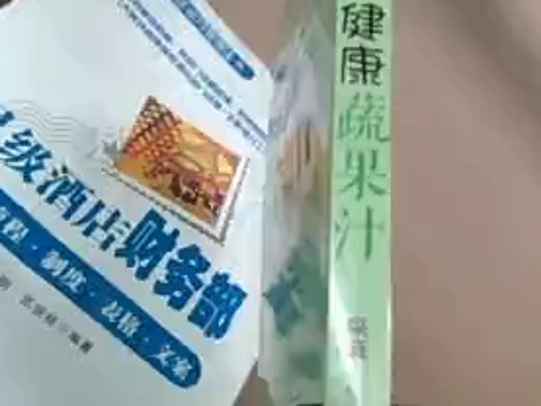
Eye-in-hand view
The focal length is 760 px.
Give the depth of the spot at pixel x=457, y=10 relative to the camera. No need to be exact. ~65 centimetres.
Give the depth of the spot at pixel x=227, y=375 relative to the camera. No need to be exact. ~32 centimetres.
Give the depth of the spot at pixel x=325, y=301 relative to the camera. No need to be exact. ~14 centimetres.
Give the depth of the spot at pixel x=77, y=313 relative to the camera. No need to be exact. ~29 centimetres.
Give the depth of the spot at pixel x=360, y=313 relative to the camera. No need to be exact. ~14 centimetres.
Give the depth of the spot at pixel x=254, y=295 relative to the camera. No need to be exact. ~34 centimetres.
